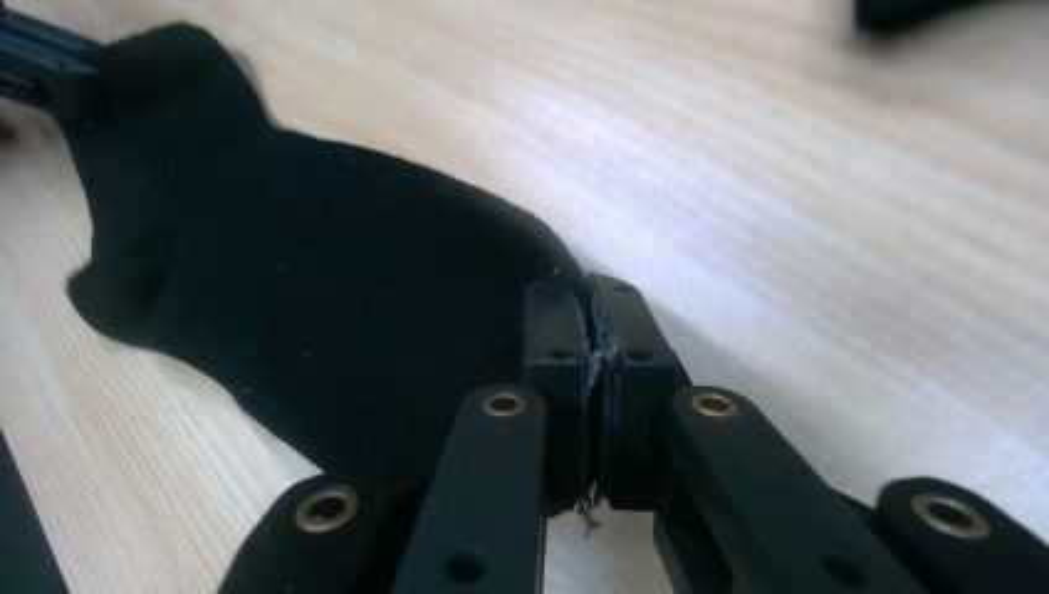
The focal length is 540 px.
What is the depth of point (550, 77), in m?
0.179
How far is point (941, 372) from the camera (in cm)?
11.3
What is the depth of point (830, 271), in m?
0.128
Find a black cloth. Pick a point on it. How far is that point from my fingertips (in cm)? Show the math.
Where the fingertips would meet: at (565, 338), depth ~ 11.2 cm
Black cloth: at (310, 266), depth ~ 16.1 cm
Forward = object depth - fingertip depth = 16.1 - 11.2 = 4.9 cm
Right of the fingertips ~ -7.3 cm
Down from the fingertips ~ -1.8 cm
Distance = sqrt(forward**2 + right**2 + down**2) = sqrt(4.9**2 + (-7.3)**2 + (-1.8)**2) = 9.0 cm
